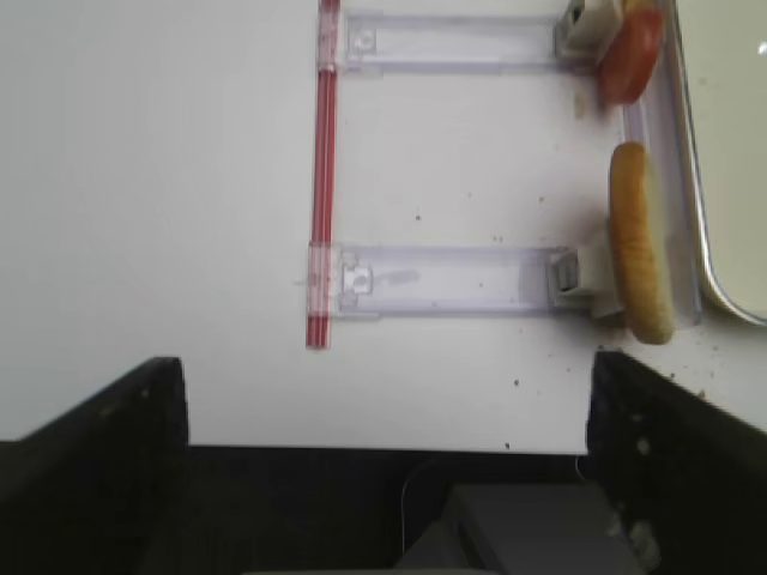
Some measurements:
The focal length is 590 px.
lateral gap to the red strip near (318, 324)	3.3 centimetres to the left.
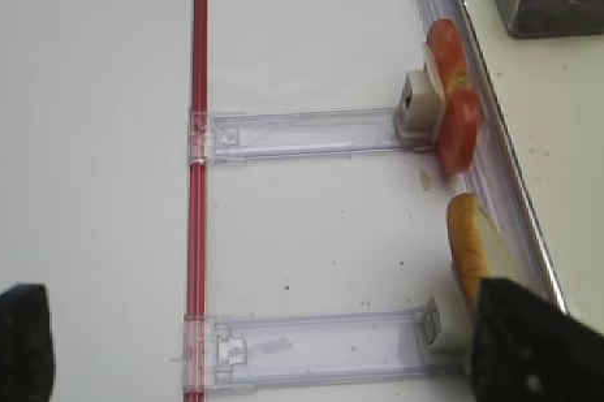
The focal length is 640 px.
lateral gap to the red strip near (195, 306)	3.4 centimetres to the left.
